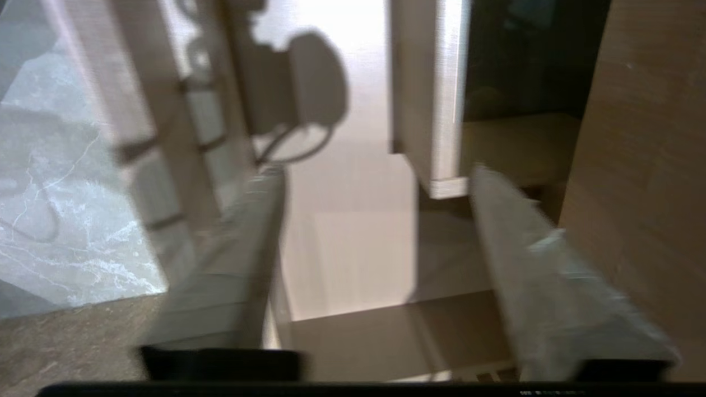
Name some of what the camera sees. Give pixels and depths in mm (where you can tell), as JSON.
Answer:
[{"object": "cut-out", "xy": [434, 108]}, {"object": "drawer", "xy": [351, 243], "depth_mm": 487}]

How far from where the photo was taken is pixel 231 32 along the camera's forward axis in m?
0.34

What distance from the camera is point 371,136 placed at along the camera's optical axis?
0.42m

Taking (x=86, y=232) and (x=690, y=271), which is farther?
(x=86, y=232)

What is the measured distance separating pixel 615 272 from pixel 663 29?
5.67 inches

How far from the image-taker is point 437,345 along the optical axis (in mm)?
488

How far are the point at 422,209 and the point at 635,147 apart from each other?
0.29 meters

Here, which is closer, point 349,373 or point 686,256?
point 686,256

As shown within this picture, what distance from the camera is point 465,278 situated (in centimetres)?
55.1

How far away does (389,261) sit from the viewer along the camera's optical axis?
0.51 metres

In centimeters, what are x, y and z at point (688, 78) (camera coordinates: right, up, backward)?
(16.1, 5.8, -17.3)

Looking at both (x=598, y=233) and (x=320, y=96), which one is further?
(x=320, y=96)

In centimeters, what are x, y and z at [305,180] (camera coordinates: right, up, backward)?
(-5.6, 2.2, -42.9)

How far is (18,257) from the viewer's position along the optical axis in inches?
27.76

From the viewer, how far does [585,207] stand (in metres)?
0.25

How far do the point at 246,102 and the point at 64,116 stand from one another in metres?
0.43

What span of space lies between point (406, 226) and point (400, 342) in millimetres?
161

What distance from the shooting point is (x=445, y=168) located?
307mm
